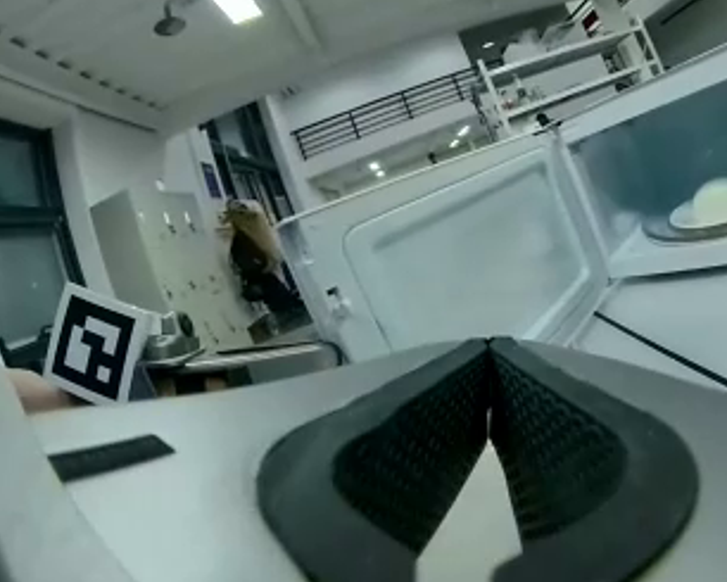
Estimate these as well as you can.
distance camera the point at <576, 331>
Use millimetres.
405

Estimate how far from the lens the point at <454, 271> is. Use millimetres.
357

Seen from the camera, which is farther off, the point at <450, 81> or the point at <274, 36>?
point at <450, 81>

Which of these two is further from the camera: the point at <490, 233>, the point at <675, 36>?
point at <675, 36>

